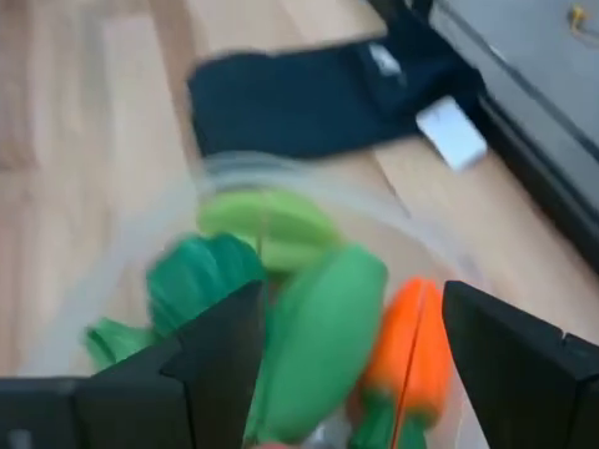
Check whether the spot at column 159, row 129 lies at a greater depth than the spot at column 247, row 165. yep
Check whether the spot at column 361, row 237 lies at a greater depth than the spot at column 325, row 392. yep
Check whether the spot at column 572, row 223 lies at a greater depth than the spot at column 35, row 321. yep
